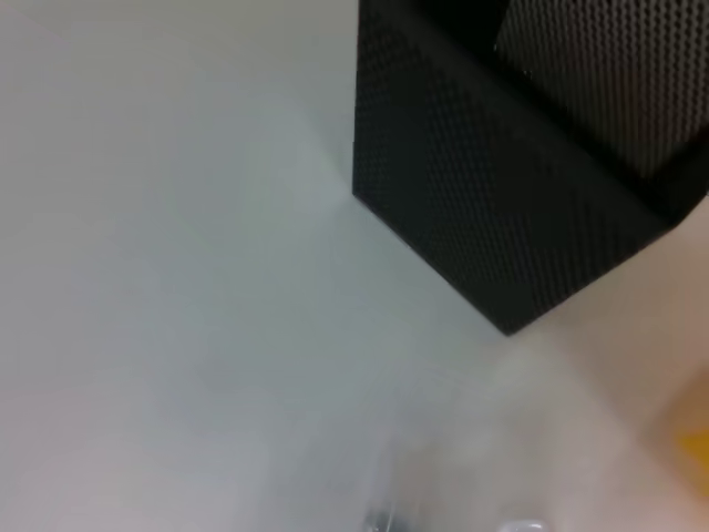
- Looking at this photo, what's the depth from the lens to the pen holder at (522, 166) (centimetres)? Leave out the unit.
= 13.1
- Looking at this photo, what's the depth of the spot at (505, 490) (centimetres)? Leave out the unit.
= 20.5
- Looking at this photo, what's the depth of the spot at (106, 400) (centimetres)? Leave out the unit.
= 20.8
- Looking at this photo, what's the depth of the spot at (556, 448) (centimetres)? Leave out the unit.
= 20.9
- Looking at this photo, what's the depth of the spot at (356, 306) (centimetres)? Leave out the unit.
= 21.7
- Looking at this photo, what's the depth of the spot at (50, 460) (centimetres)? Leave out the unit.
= 20.3
